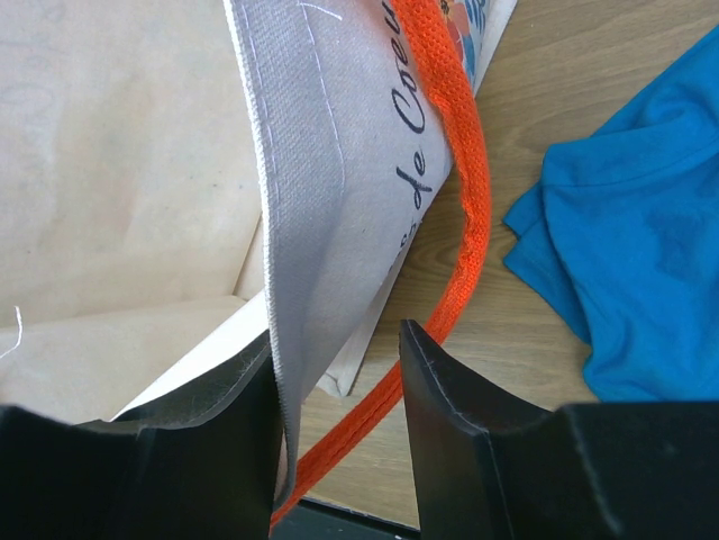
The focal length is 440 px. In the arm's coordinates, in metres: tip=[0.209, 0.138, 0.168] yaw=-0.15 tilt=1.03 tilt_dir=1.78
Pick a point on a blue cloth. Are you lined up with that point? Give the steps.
Blue cloth: pixel (615, 225)
Where the gripper would land if lowered vertically: (477, 314)
Offset right in the image ≈ 0.080 m
Offset up in the image ≈ 0.048 m
Image right, in the arm's axes = (cos(yaw), sin(yaw)) = (cos(-0.15), sin(-0.15)) = (0.989, -0.149)
Image up, in the arm's axes = (-sin(yaw), cos(yaw)) = (0.149, 0.989)
Move = offset right × image right + offset up × image up = 0.080 × (0.989, -0.149) + 0.048 × (0.149, 0.989) = (0.086, 0.036) m
New position = tip + move = (0.209, 0.138) + (0.086, 0.036) = (0.295, 0.174) m
Length of the move = √(0.086² + 0.036²) = 0.093 m
Lined up (within 0.02 m)? 0.093 ≥ 0.02, so no
